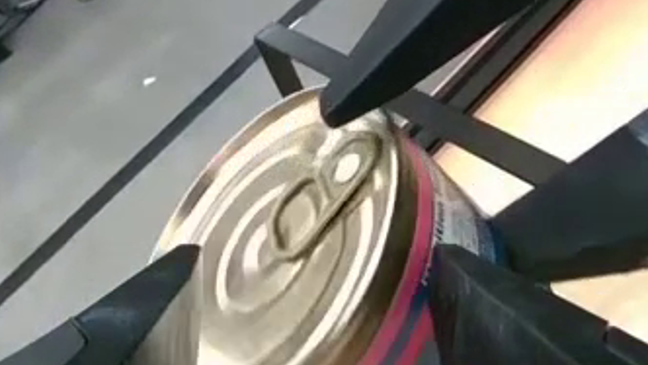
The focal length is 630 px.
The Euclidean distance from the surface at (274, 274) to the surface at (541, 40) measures 369 millimeters.
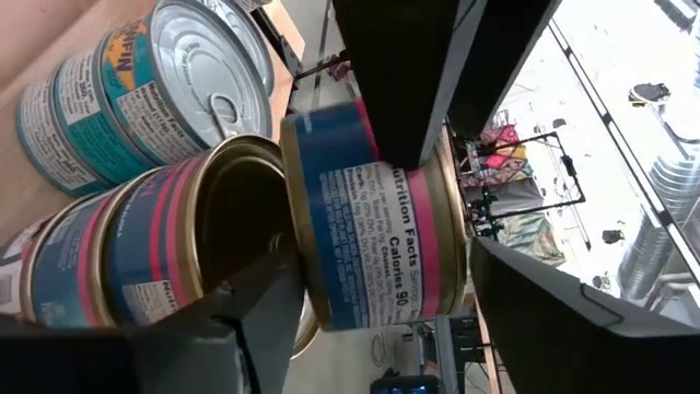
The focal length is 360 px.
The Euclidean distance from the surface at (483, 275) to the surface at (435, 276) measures 12 millimeters.
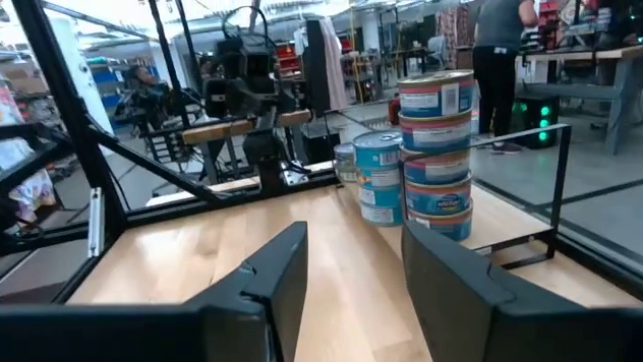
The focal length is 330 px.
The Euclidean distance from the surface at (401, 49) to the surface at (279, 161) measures 4835 millimeters.
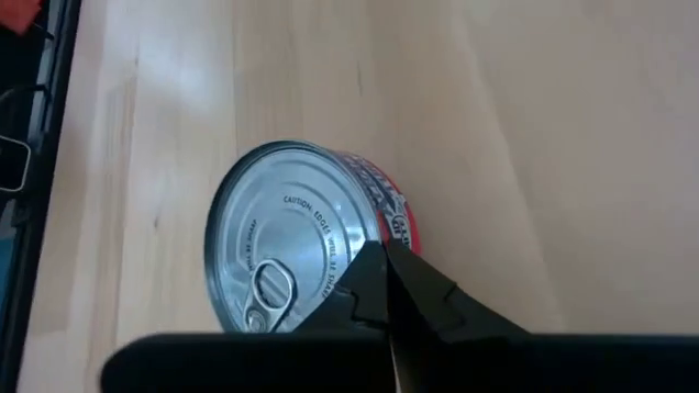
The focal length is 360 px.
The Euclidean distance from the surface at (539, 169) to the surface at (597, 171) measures 20 millimeters.
